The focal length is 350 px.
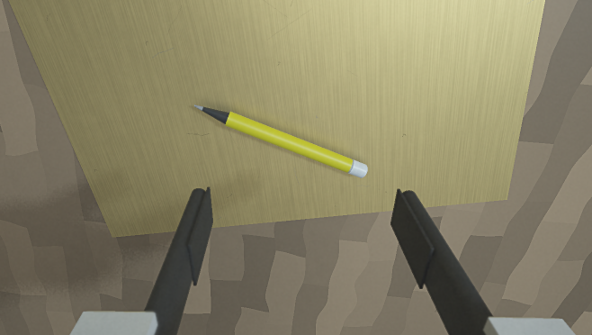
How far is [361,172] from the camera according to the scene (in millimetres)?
200

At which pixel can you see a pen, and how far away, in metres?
(287, 141), 0.189 metres

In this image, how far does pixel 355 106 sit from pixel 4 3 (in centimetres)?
18.4

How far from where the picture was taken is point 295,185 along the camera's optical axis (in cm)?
21.2

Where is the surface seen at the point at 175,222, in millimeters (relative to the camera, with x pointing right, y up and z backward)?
(-79, -36, -223)

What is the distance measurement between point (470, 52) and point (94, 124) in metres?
0.204

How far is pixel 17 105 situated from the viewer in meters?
0.183

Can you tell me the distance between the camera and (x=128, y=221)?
0.221 m

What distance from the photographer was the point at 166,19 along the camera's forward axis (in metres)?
0.165

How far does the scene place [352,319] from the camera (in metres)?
0.272

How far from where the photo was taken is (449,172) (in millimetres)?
211

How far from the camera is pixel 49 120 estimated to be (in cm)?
18.8

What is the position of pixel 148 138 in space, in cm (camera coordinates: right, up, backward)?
(-8.5, 1.7, -19.4)

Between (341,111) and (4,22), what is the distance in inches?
6.98
